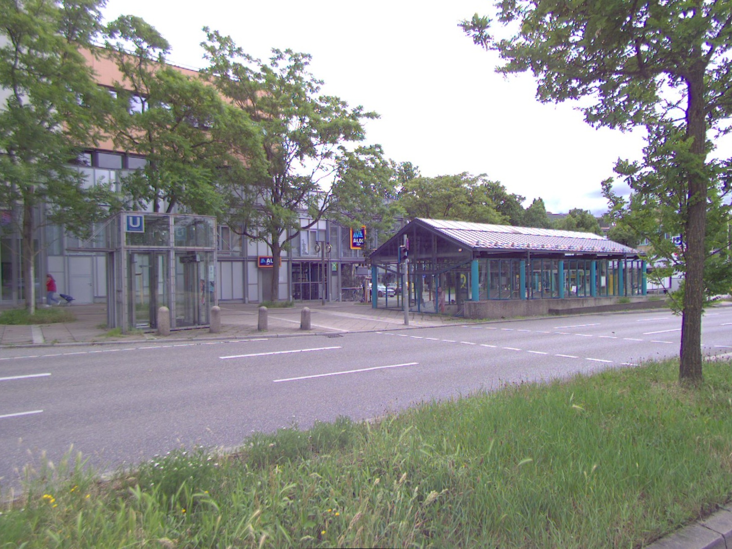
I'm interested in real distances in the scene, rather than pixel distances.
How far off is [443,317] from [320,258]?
1189cm

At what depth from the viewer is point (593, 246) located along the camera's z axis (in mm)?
26722

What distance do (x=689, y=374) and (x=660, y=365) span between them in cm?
137

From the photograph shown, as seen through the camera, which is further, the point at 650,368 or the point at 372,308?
the point at 372,308

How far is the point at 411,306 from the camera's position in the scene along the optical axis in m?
23.3

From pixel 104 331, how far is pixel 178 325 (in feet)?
6.86

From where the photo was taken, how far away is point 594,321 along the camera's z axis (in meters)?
17.0

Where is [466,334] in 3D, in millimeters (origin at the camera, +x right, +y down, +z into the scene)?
(2883, 1658, 13023)

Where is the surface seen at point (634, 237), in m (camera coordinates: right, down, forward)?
(3.30, -0.43, 5.59)

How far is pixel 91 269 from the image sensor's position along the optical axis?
81.2 feet

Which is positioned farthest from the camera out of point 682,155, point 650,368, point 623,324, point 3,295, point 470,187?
point 470,187

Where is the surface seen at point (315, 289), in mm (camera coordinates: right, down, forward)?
(-3768, 1061, 33700)

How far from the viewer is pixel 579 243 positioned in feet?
85.1

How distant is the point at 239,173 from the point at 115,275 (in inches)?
426

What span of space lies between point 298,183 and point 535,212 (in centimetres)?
5657

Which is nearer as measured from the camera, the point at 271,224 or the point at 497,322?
the point at 497,322

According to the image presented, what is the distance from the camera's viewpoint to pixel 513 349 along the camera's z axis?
32.4ft

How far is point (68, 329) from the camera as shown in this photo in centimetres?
1316

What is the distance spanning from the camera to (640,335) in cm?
1212

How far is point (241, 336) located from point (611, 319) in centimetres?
1408

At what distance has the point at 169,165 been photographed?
52.5ft

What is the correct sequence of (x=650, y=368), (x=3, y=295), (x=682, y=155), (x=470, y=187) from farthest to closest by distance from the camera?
(x=470, y=187) > (x=3, y=295) > (x=650, y=368) > (x=682, y=155)
